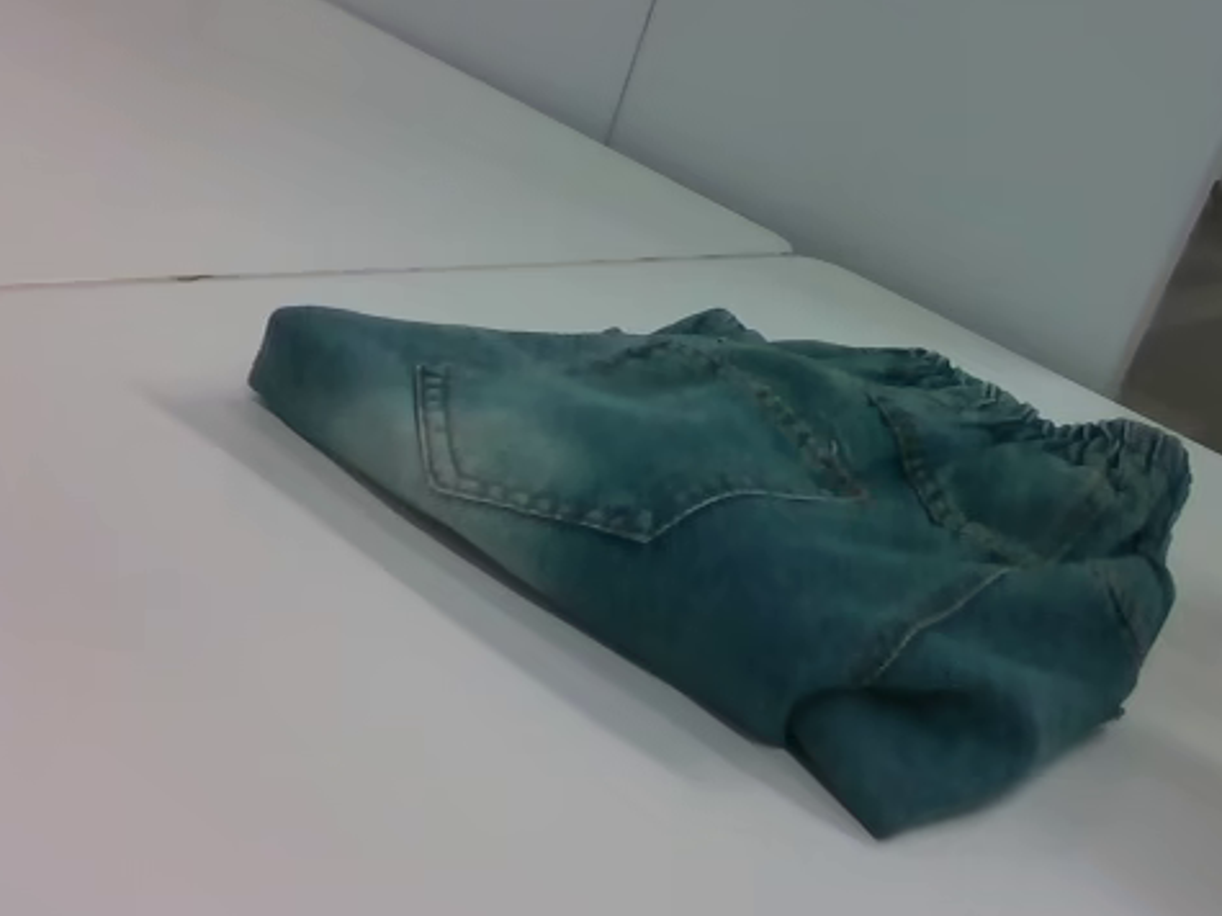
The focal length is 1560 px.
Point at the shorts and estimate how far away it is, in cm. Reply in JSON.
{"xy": [755, 528], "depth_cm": 42.7}
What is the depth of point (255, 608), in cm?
39.2
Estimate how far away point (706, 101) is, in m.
1.058
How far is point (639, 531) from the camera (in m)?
0.428
